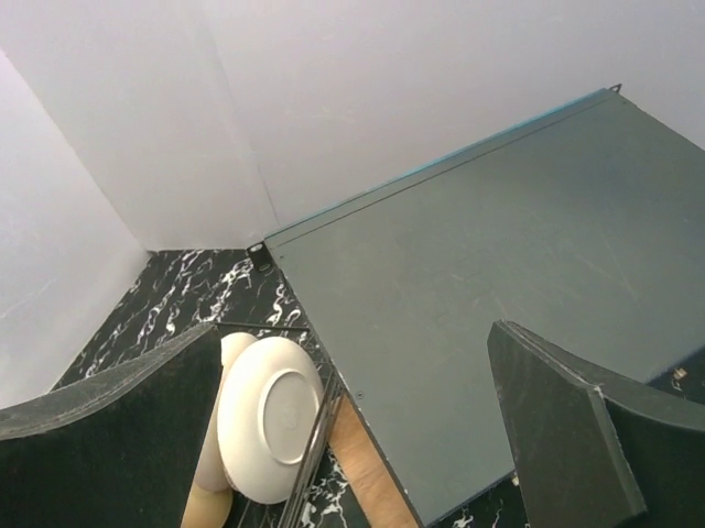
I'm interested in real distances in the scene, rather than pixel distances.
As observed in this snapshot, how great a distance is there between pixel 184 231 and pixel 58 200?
0.829 feet

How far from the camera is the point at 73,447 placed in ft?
0.239

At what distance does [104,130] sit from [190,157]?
0.186 meters

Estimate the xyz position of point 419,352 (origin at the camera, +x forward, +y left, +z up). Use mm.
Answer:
(376, -53, -70)

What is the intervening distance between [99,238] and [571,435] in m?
1.161

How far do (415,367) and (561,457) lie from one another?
0.276 meters

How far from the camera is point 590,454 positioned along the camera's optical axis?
0.274 feet

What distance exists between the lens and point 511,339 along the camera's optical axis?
126mm

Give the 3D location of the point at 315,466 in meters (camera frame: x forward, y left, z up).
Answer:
(0.635, 0.049, -0.272)

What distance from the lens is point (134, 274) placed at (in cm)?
115.6

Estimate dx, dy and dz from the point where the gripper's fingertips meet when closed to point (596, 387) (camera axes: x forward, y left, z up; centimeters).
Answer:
(-6.1, -4.4, -0.3)

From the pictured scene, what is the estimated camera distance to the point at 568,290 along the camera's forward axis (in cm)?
39.6

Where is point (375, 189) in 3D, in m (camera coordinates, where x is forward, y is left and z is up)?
(0.488, -0.023, 0.076)

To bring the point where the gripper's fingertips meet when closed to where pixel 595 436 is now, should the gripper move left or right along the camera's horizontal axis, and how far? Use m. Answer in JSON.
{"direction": "right", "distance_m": 0.041}

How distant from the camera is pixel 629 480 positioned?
71 millimetres

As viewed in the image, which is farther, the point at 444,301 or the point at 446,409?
the point at 444,301

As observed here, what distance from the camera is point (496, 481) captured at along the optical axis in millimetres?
315

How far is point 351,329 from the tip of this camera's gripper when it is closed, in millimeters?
248

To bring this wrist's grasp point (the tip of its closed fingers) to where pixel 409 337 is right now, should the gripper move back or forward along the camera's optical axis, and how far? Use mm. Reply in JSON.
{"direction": "forward", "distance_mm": 236}

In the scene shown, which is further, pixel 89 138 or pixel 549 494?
pixel 89 138

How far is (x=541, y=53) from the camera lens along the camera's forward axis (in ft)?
2.152

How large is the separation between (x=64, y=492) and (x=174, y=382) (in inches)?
1.65

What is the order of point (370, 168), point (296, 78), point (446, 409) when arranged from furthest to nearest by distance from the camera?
point (370, 168) > point (296, 78) > point (446, 409)

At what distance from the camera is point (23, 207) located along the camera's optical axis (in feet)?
3.010

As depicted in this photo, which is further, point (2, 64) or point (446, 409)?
point (2, 64)

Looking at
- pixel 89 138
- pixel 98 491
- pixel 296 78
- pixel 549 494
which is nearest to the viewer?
pixel 98 491

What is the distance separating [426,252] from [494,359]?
0.294 m
